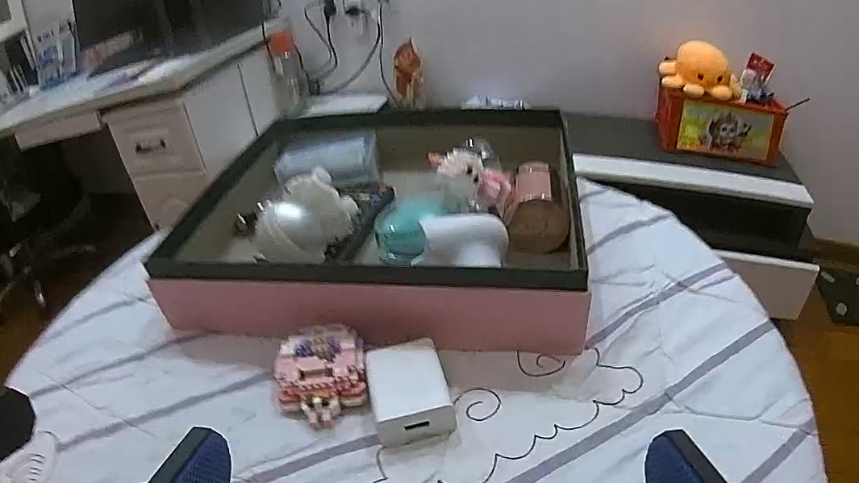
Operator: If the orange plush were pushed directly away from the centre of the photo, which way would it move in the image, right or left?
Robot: Right
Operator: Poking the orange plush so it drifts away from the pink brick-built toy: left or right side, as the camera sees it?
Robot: Left
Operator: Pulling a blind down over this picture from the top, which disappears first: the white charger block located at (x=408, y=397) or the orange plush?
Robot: The orange plush
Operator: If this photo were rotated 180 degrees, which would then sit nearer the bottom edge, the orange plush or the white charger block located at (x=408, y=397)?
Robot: The orange plush
